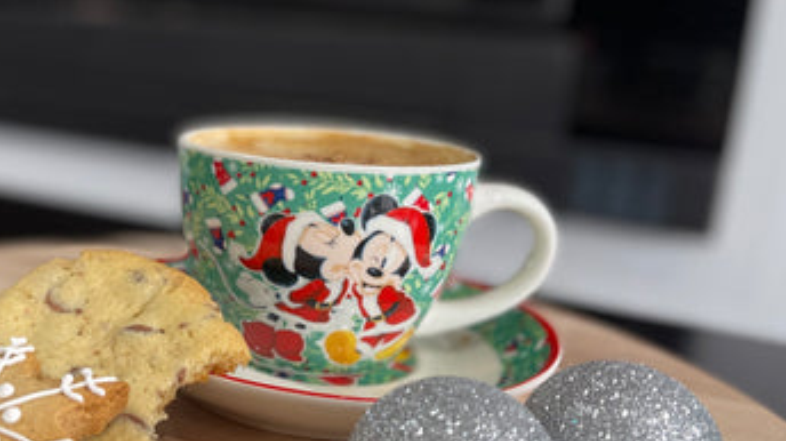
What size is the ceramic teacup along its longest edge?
Based on the photo, the length of the ceramic teacup is estimated at 4.6 inches.
